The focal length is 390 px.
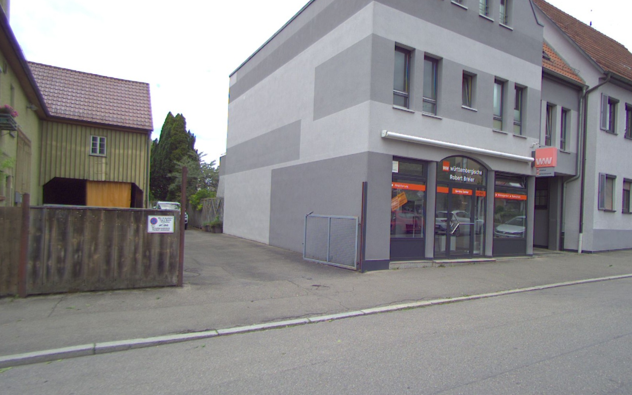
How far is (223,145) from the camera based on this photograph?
20.0m

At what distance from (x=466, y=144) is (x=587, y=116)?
8.02 metres

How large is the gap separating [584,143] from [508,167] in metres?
5.46

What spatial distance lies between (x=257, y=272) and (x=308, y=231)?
3.61m

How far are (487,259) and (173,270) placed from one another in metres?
9.17

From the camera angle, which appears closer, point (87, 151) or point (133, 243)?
point (133, 243)

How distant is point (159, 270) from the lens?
23.4 feet

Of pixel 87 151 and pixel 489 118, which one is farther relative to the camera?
pixel 87 151

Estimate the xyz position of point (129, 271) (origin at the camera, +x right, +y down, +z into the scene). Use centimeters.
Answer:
(-334, 127, 689)

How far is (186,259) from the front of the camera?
10.3 metres

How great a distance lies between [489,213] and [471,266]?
9.08 feet

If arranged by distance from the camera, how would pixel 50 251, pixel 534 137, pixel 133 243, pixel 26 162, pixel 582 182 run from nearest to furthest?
pixel 50 251, pixel 133 243, pixel 534 137, pixel 582 182, pixel 26 162

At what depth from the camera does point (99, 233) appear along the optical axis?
669 cm

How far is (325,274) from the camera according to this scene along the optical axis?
8843 millimetres

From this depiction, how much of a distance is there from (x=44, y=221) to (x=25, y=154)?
13.2 metres

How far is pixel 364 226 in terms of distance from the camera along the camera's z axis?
9685 millimetres

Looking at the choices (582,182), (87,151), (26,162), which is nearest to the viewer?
(582,182)

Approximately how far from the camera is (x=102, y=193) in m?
21.4

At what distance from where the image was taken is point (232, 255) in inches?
441

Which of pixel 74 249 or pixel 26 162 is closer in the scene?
pixel 74 249

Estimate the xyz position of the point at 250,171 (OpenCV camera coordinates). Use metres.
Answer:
(-2.86, -1.08, 16.73)

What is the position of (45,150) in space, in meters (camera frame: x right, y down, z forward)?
(-13.92, -2.30, 20.02)

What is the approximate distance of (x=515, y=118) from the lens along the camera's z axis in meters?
13.3
